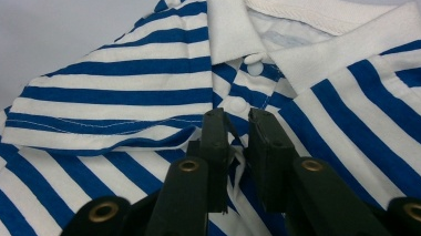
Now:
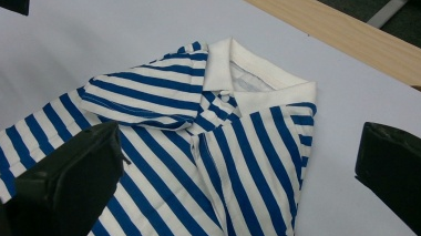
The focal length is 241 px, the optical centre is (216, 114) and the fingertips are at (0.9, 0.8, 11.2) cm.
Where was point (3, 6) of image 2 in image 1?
out of view
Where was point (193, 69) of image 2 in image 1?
[187, 31]
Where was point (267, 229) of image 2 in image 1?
out of view
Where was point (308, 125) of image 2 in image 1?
out of view
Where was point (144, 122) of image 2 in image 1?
[122, 143]
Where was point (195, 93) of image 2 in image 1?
[200, 72]
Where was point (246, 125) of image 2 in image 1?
[310, 110]
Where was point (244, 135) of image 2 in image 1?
[312, 130]
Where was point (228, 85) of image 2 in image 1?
[256, 45]
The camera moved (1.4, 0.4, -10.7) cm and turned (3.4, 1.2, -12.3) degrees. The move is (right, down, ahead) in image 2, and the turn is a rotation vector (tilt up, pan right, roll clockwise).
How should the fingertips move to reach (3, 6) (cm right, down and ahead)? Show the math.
Match in image 1: out of view, so can't triangulate
Depth by eye ≈ 21.1 cm
Right of the camera ≈ -18.7 cm
Down from the camera ≈ -9.6 cm
From the fingertips = (right, down, depth) − fingertips = (-18.7, -9.6, 21.1) − (0.9, 0.8, 11.2) = (-19.6, -10.4, 9.9) cm
Between the fingers? no
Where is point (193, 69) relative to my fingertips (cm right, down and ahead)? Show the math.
Match in image 1: (187, 31)
Lens distortion: small
Without the rotation = (187, 31) rotated by (-3.4, -1.2, 12.3) degrees = (199, 42)
Disparity in y = 42 − 69 = -27 px
Pixels from centre = 42 − 114 = -72 px
Depth = (focal length × move down − pixels from centre × move ahead) ÷ disparity = (241 × 0.4 − (-72) × (-10.7)) ÷ (-27) = (96.4 − 770.4) ÷ (-27) = -674 ÷ (-27) = 25.0 cm
Right of the camera = (x − centre x) × depth ÷ focal length = (193 − 216) × 25.0 ÷ 241 = -2.4 cm
Down from the camera = (y − centre y) × depth ÷ focal length = (69 − 114) × 25.0 ÷ 241 = -4.7 cm
From the fingertips = (right, down, depth) − fingertips = (-2.4, -4.7, 25.0) − (0.9, 0.8, 11.2) = (-3.3, -5.5, 13.8) cm
Between the fingers? no
